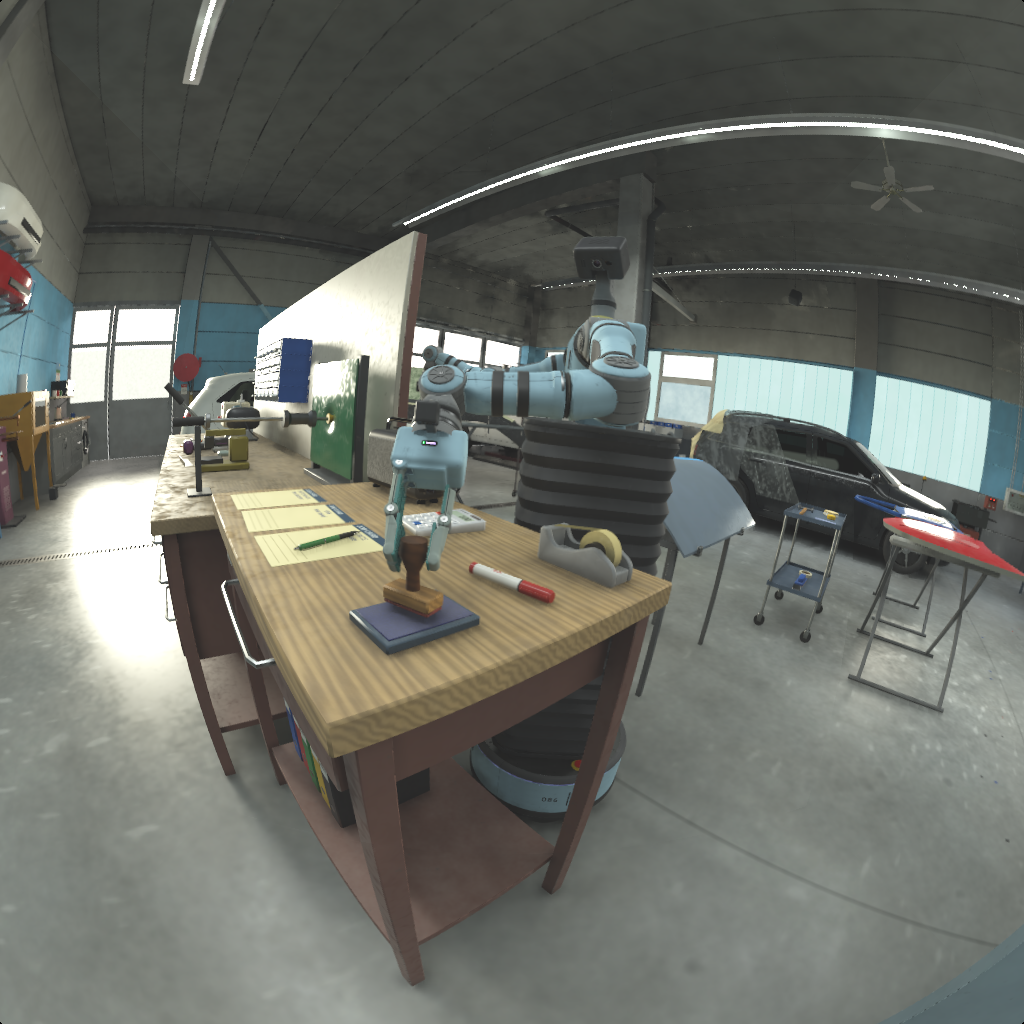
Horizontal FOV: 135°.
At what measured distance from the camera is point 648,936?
2.313 ft

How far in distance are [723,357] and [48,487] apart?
41.037ft

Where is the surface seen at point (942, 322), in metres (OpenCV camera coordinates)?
(8.244, -3.629, 4.812)

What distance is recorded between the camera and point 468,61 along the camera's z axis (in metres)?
2.806

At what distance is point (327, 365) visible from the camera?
1.336 m

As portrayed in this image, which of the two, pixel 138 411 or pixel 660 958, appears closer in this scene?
pixel 660 958

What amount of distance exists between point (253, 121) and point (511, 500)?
21.390 feet

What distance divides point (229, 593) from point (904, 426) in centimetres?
980.7

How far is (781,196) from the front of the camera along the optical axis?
4.374 metres

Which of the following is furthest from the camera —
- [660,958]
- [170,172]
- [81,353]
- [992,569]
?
[81,353]

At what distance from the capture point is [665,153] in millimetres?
4214

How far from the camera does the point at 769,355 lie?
25.515 ft

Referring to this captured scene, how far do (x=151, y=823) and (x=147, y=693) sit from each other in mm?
716

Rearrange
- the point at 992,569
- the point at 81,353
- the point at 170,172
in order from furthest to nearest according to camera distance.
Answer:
1. the point at 81,353
2. the point at 170,172
3. the point at 992,569

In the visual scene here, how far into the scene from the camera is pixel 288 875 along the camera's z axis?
777 mm

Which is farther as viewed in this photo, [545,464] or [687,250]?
[687,250]

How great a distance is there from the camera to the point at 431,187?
236.77 inches

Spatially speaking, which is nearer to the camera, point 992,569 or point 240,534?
point 240,534

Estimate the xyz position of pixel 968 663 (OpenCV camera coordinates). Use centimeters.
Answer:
(344.9, 114.5, 182.9)

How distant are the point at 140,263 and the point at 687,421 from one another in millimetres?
12374

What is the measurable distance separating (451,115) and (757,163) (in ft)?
13.270

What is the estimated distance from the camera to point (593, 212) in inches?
258.35

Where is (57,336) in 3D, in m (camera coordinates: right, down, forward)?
(-7.685, -2.967, 3.999)
